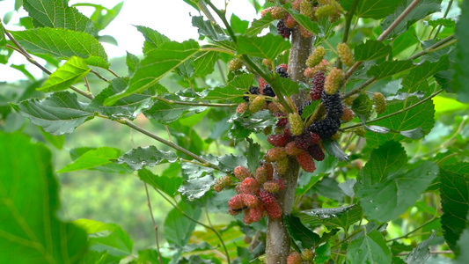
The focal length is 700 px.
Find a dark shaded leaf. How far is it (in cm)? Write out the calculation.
Location: (55, 113)
Edge pixels: (11, 106), (92, 114)
Size in the image = sqrt((92 - 11)^2 + (114 - 106)^2) = 81 px
True size ≈ 7.9 cm
Distance = focal length * true size / size in the image = 700 * 7.9 / 81 = 68.3 cm
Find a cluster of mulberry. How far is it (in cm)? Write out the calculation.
Location: (256, 194)
Edge pixels: (248, 223), (264, 163)
Size in the image = sqrt((264 - 248)^2 + (223 - 163)^2) = 62 px
True size ≈ 5.9 cm
Distance = focal length * true size / size in the image = 700 * 5.9 / 62 = 66.6 cm
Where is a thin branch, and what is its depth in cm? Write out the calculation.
Location: (170, 143)
Edge pixels: (120, 120), (221, 170)
Size in the image = sqrt((221 - 120)^2 + (170 - 120)^2) = 113 px
True size ≈ 11.2 cm
Distance = focal length * true size / size in the image = 700 * 11.2 / 113 = 69.4 cm
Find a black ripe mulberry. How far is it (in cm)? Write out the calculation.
Location: (317, 85)
Edge pixels: (314, 99), (320, 71)
Size in the image = sqrt((320 - 314)^2 + (99 - 71)^2) = 29 px
True size ≈ 2.6 cm
Distance = focal length * true size / size in the image = 700 * 2.6 / 29 = 62.8 cm
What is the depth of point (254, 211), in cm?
65.4
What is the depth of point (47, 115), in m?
0.68
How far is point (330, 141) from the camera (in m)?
0.65
